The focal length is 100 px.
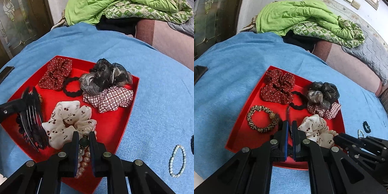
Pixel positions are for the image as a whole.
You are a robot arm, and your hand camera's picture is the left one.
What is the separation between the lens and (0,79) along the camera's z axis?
0.267 metres

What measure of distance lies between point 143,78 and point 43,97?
263 millimetres

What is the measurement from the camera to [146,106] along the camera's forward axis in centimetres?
21.0

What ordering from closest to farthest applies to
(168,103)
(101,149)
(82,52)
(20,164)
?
1. (101,149)
2. (20,164)
3. (168,103)
4. (82,52)

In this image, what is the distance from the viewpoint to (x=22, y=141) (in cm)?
14.3

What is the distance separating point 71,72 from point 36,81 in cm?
9.6

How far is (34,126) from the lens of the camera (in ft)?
0.445

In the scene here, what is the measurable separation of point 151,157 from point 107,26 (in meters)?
0.643

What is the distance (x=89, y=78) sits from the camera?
0.179 meters

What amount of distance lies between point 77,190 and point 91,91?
14.8 centimetres

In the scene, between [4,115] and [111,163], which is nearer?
[111,163]

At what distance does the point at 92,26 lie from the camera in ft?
1.674

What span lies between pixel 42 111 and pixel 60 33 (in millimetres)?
514

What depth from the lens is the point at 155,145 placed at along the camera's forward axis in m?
0.155

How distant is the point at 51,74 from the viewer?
0.233 m

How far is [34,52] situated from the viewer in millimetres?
372

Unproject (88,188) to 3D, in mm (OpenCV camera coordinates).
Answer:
(-6, 127, 102)

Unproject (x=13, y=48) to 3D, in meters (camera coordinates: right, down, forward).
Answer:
(-0.694, -0.449, 0.605)

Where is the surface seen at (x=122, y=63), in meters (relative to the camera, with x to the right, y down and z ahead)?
(0.083, -0.107, 0.309)

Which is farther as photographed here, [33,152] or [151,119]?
[151,119]

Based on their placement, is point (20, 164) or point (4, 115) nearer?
point (4, 115)

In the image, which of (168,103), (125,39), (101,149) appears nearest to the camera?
(101,149)

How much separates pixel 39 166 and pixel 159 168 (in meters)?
0.188
